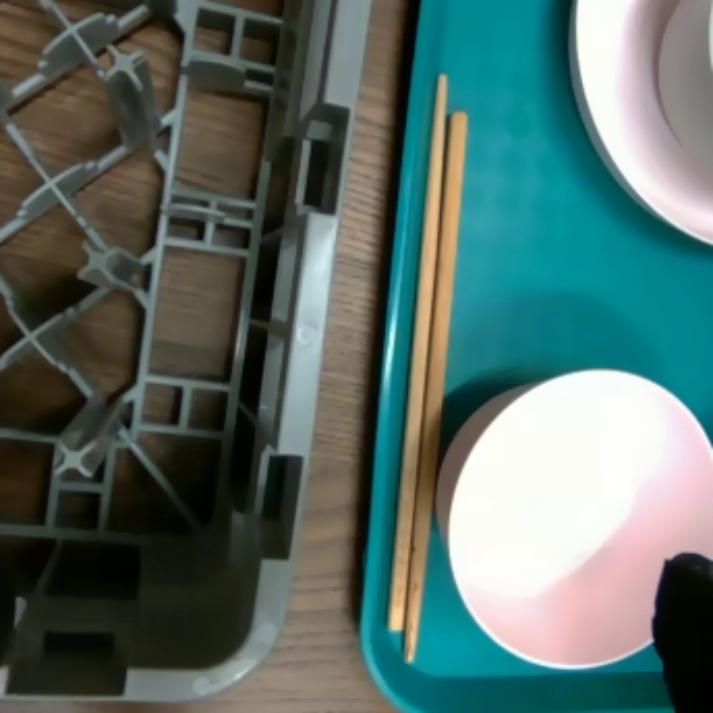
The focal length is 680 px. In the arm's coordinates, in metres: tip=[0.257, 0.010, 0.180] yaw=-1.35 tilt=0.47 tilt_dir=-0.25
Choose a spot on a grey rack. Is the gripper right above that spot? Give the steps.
Grey rack: at (305, 382)
Spot straight below the gripper: (251, 437)
Error right in the image ≈ 0.011 m
Error up in the image ≈ 0.019 m
Image right, in the arm's axes = (cos(yaw), sin(yaw)) = (cos(-1.35), sin(-1.35)) = (0.219, -0.976)
Image up, in the arm's axes = (-sin(yaw), cos(yaw)) = (0.976, 0.219)
Move = error right × image right + error up × image up = 0.011 × (0.219, -0.976) + 0.019 × (0.976, 0.219) = (0.021, -0.007) m
Goal = tip + move = (0.257, 0.010) + (0.021, -0.007) = (0.278, 0.003) m
Distance to move = √(0.021² + (-0.007)²) = 0.022 m
Lined up (within 0.02 m)? 0.022 ≥ 0.02, so no
